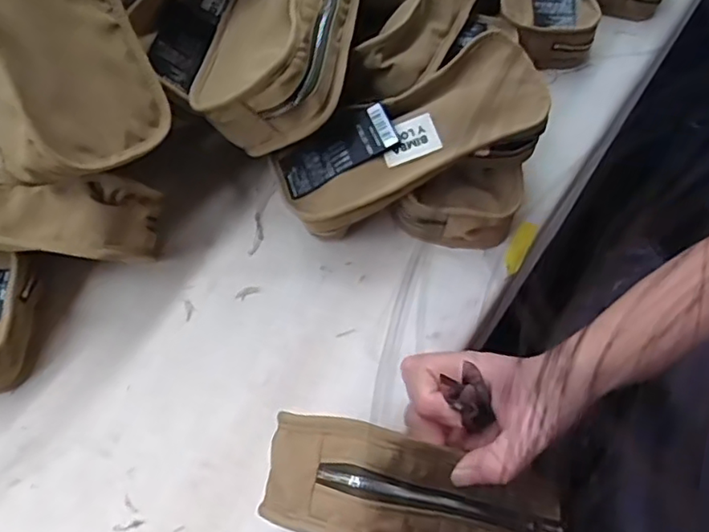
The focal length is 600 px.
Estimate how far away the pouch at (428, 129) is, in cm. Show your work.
Edge pixels: (294, 212), (541, 75)
Physical span: about 19.4 cm
Span in pixels = sqrt((541 - 294)^2 + (212 - 75)^2) = 282 px
Depth = focal length * physical span / span in pixels = 600 * 19.4 / 282 = 41.3 cm
